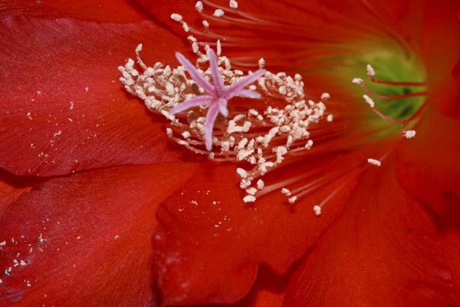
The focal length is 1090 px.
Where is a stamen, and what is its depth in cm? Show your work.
Location: (384, 97)
Edge pixels: (352, 81), (425, 95)
Size in pixels = √((425 − 352)² + (95 − 81)²) = 74 px
Actual size ≈ 1.3 cm
Depth = focal length × actual size / size in pixels = 1090 × 1.3 / 74 = 19.1 cm
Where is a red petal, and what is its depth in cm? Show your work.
Location: (232, 235)
Edge pixels: (156, 261), (352, 185)
Size in pixels = √((352 − 156)² + (261 − 185)²) = 210 px
Actual size ≈ 3.5 cm
Depth = focal length × actual size / size in pixels = 1090 × 3.5 / 210 = 18.2 cm
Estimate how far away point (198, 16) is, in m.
0.20
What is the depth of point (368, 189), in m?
0.19
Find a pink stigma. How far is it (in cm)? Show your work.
Location: (214, 92)
Edge pixels: (172, 114), (263, 69)
Size in pixels = √((263 − 172)² + (114 − 69)²) = 102 px
Actual size ≈ 1.7 cm
Depth = focal length × actual size / size in pixels = 1090 × 1.7 / 102 = 18.2 cm
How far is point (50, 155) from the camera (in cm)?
19.1
